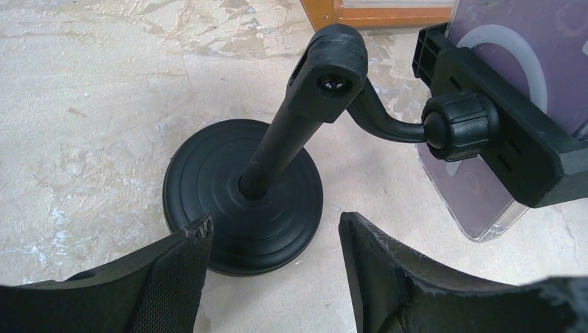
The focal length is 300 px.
Query: How much distance lies between the surface at (294, 283) and the surface at (454, 164), point to point? Round it.
Result: 13 centimetres.
Query: Based on this photo, what's the distance between the surface at (84, 137) and the surface at (502, 62)? Round it.
Result: 23 centimetres.
Query: the depth at the surface at (329, 43)? Round it.
Result: 8 centimetres.
Query: how about the surface at (84, 137), is it farther than 39 centimetres from the camera
Return a boolean.
Result: False
Query: Please report the distance between the lens and the surface at (454, 164). Round it.
Result: 16 centimetres.
